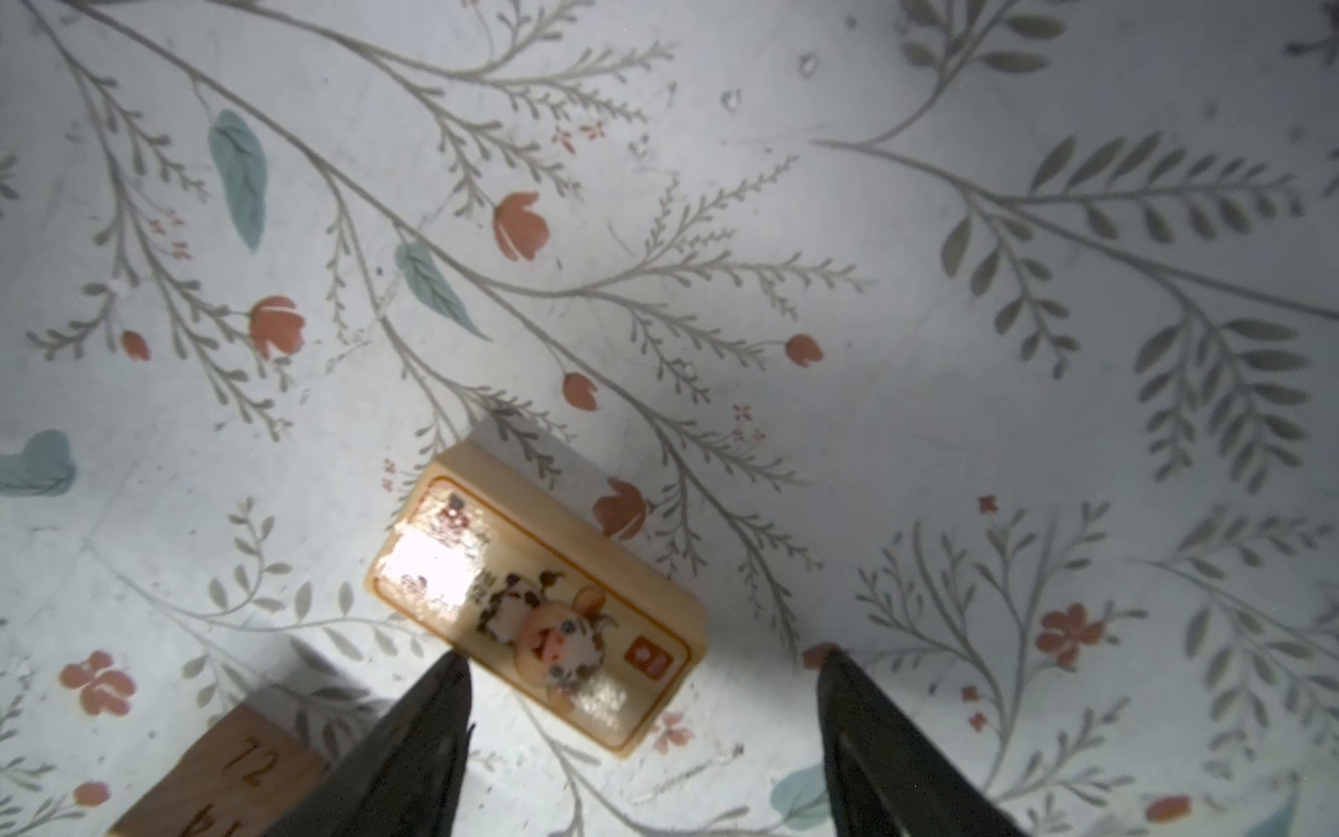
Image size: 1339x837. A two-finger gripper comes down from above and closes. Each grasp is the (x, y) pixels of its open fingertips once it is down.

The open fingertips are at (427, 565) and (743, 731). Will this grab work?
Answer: No

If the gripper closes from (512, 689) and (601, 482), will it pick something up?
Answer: Yes

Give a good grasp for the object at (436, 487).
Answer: [[483, 684], [619, 481]]

